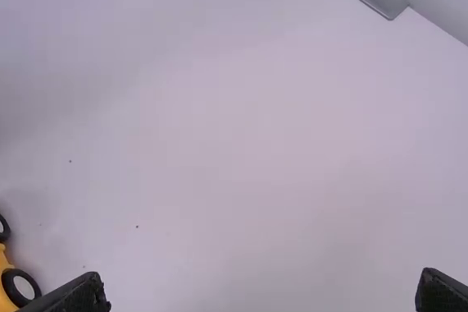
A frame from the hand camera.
Where does the yellow car sit laterally compared with the fingertips?
A. 13.6 cm to the right B. 13.6 cm to the left

B

camera to the yellow car distance pls
A. 25.8 cm B. 17.8 cm

B

